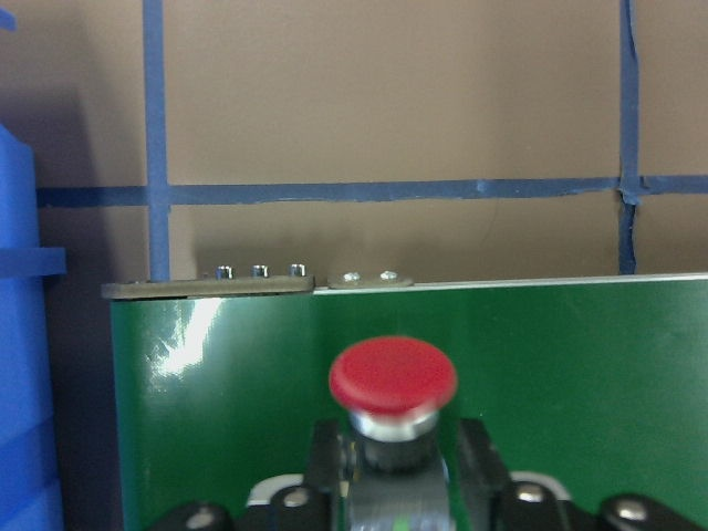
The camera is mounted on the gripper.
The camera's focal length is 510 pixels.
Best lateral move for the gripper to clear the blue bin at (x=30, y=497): right.
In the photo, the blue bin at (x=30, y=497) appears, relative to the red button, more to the left.
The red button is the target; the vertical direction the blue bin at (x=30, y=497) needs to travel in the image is up.
